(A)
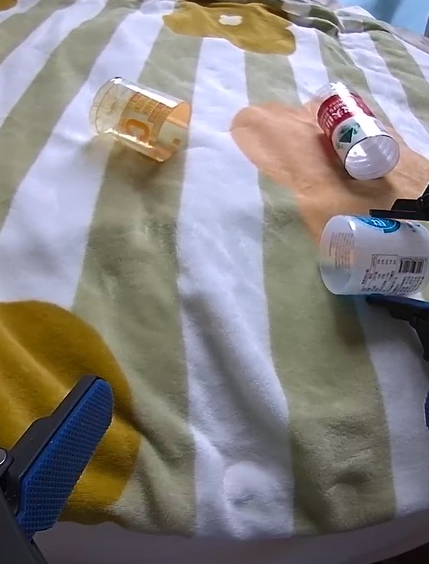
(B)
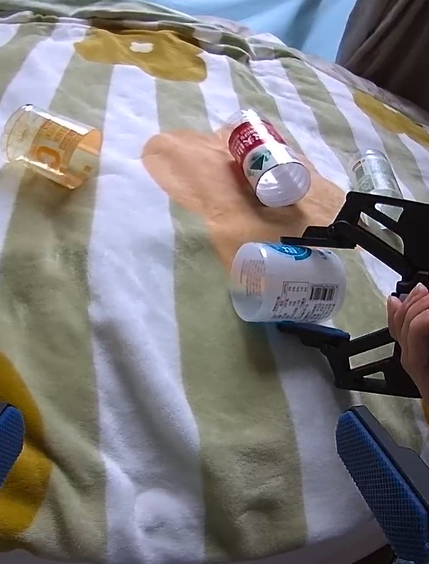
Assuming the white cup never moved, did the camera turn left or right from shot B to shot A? left
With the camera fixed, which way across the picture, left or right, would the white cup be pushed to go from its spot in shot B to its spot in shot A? right
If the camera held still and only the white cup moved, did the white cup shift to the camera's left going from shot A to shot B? yes
